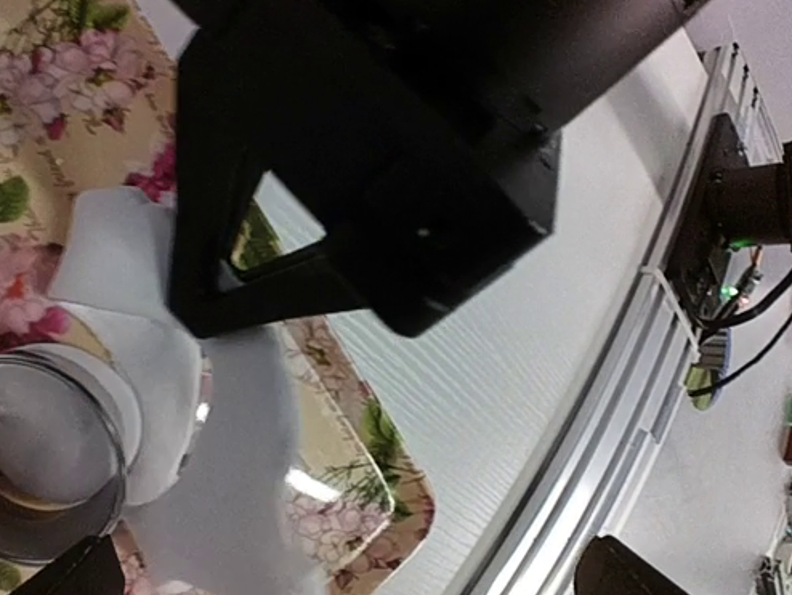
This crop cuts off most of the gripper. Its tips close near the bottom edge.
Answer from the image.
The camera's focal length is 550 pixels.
Say how far the tool tip is from the dough at (228, 472). Answer in a sentence. The Euclidean distance from the gripper fingertips to the dough at (228, 472) is 10 centimetres.
Say how far the tool tip is from the aluminium rail at (610, 448). Answer in a sentence. The Euclidean distance from the gripper fingertips to the aluminium rail at (610, 448) is 25 centimetres.
